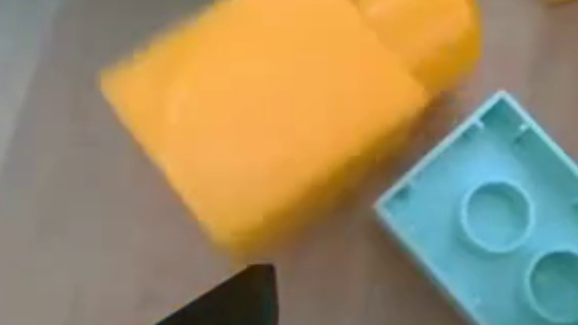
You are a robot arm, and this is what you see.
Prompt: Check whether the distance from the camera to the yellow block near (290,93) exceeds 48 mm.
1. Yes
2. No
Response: 1

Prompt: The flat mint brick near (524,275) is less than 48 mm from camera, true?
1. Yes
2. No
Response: 2

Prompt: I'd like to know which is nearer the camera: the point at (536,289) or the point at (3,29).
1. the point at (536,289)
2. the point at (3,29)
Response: 1

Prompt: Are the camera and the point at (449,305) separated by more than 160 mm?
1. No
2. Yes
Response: 1

